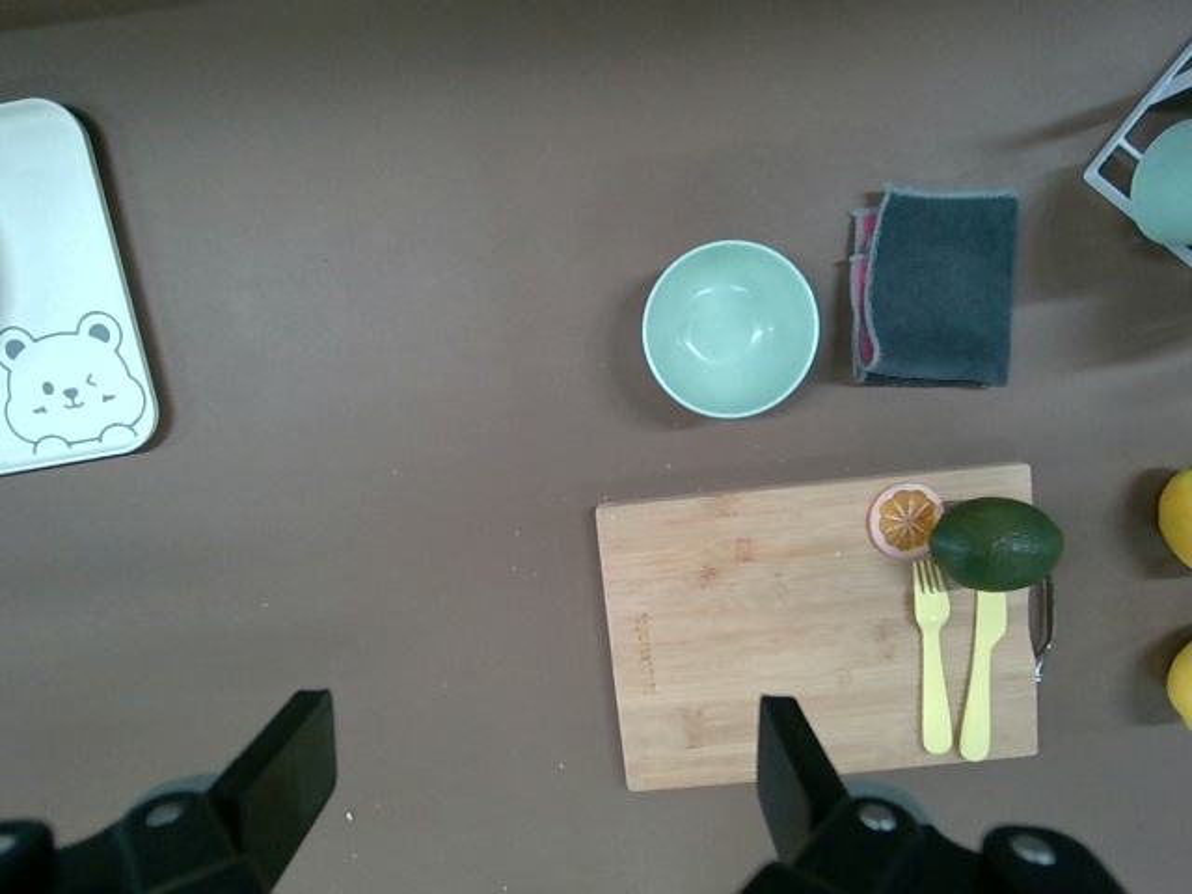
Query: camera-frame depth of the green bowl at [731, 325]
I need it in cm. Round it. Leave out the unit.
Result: 53
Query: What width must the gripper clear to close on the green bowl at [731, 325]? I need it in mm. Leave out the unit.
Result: 120
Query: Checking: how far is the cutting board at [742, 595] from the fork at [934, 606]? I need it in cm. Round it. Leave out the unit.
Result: 15
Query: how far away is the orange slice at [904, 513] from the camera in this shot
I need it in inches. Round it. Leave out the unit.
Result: 21
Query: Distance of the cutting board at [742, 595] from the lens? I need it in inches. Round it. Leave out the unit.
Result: 22
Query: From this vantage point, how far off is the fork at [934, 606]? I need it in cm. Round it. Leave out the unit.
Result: 55
